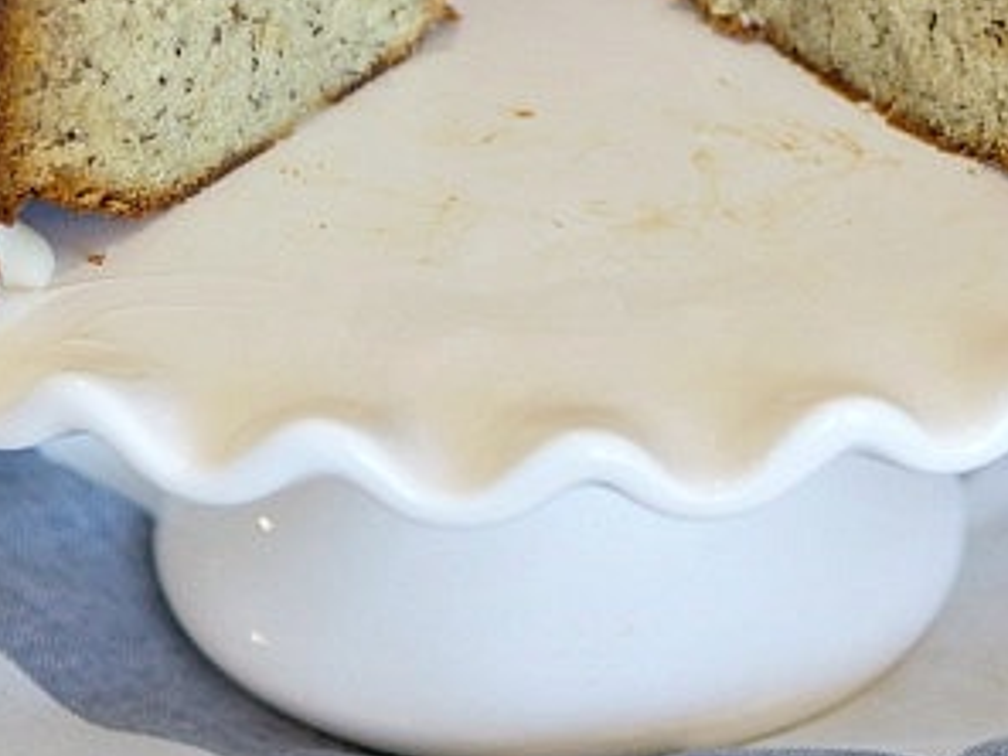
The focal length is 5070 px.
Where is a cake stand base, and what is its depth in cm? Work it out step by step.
Location: (567, 611)
Opposite edges: (185, 624), (948, 590)
Size in pixels = √((948 − 185)² + (624 − 590)²) = 764 px
Physical size ≈ 11.7 cm
Distance = focal length × physical size ÷ size in pixels = 5070 × 11.7 ÷ 764 = 77.6 cm
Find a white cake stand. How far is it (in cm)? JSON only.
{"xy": [536, 325], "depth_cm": 72.4}
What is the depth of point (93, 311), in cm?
73.2
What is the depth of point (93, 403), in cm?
69.6
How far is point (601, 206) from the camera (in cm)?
75.0
